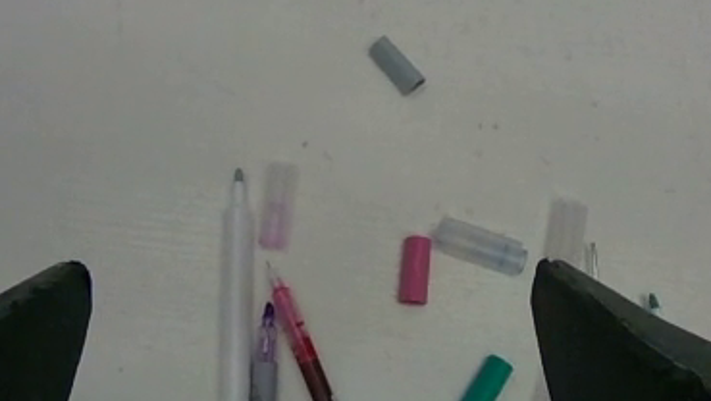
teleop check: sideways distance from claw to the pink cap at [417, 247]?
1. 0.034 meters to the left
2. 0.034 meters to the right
2
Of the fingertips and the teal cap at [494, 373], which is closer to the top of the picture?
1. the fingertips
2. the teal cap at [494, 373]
1
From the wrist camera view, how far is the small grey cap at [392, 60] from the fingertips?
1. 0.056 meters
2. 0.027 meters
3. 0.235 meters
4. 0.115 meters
3
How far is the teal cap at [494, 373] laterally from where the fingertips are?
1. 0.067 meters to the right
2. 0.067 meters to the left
1
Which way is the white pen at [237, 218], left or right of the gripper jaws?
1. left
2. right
1
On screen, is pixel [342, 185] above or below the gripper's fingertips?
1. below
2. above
2
